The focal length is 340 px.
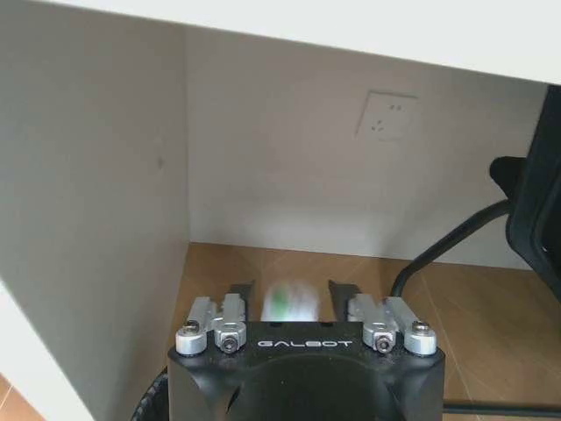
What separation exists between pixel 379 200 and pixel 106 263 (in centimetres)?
56.6

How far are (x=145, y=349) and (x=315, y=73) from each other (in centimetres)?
47.1

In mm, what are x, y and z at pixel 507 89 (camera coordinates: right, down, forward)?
(382, -204, 563)

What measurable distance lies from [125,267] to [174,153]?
0.236 meters

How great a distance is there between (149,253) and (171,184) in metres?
0.137

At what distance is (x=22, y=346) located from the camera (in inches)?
7.53

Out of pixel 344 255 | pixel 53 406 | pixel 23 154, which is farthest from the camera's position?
pixel 344 255

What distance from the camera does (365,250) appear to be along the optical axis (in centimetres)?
81.4

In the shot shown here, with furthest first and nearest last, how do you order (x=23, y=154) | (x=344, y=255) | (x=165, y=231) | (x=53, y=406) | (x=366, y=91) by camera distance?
(x=344, y=255) > (x=366, y=91) > (x=165, y=231) > (x=53, y=406) > (x=23, y=154)

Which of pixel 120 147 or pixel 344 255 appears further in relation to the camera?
pixel 344 255

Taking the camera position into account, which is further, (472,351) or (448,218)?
(448,218)

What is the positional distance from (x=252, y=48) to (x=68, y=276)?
1.423 ft

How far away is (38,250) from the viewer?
177 millimetres

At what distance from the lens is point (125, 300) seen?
337 millimetres

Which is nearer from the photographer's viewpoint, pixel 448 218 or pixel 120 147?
pixel 120 147

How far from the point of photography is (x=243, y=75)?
1.796ft

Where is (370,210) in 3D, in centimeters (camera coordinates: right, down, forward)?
(19.9, -0.7, 73.2)

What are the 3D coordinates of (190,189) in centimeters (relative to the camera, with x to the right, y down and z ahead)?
(-17.4, -4.9, 69.5)

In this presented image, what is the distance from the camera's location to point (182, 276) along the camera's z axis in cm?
70.7

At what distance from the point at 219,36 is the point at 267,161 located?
9.07 inches

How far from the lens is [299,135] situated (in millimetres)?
618

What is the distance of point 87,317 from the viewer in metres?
0.248

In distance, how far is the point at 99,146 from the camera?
0.794ft
